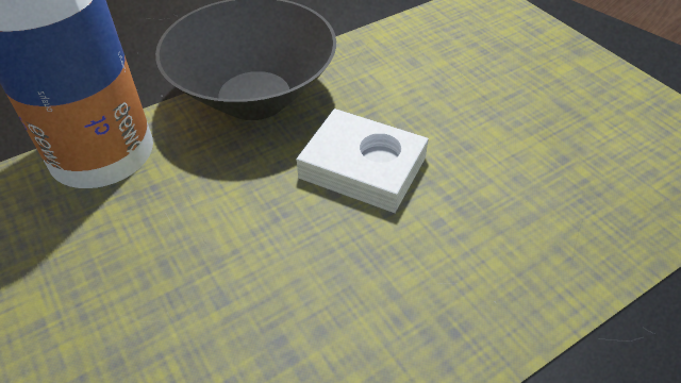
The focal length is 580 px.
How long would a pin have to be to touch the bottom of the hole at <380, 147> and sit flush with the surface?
11 mm
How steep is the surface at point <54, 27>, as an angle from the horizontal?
89 deg
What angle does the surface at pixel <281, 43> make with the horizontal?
51 deg
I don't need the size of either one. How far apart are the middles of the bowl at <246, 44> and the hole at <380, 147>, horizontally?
106 mm
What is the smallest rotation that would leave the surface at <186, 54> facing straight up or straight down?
53 deg
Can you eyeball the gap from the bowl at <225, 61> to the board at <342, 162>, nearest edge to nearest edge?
21 mm
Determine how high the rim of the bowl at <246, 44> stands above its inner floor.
39 mm
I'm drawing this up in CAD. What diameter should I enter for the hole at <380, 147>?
25 mm
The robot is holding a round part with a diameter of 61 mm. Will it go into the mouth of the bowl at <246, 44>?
Yes
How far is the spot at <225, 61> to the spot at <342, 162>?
131 mm
